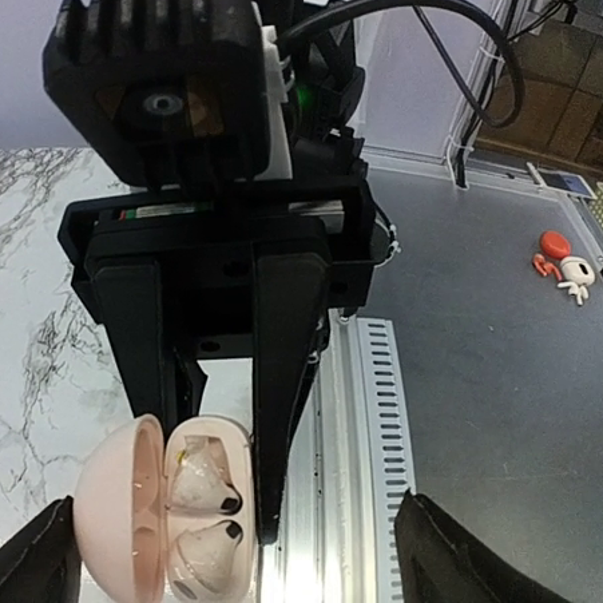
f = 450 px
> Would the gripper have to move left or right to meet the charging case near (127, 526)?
It's left for the charging case near (127, 526).
